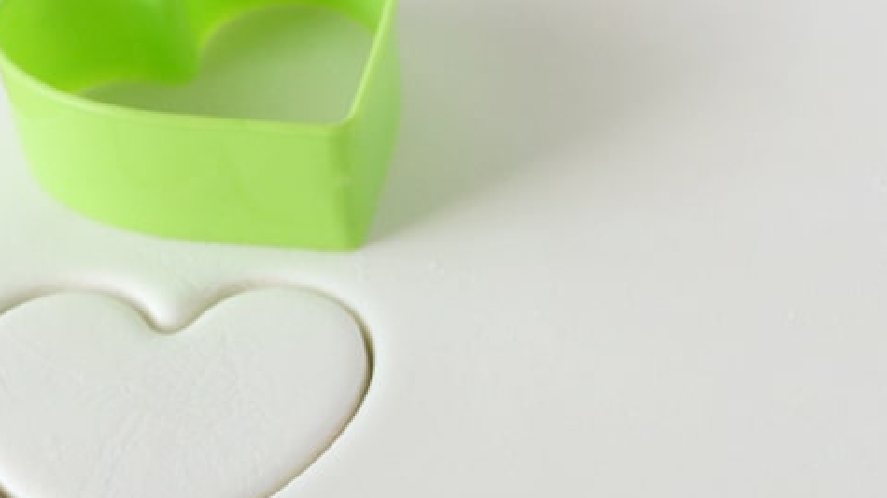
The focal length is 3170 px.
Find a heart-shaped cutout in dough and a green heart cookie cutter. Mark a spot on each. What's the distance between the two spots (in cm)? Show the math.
Heart-shaped cutout in dough: at (157, 416), depth ≈ 52.0 cm
Green heart cookie cutter: at (168, 36), depth ≈ 57.0 cm
Offset in the image plane ≈ 6.9 cm
Depth offset = 57.0 - 52.0 = 5.0 cm
Straight-line distance = sqrt(offset in the image plane^2 + depth offset^2) = sqrt(6.9^2 + 5.0^2) = 8.5 cm
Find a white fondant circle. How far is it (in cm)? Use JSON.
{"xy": [792, 411], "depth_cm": 52.5}
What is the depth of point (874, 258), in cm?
54.7
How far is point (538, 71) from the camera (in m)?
0.580
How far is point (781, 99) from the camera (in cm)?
57.3
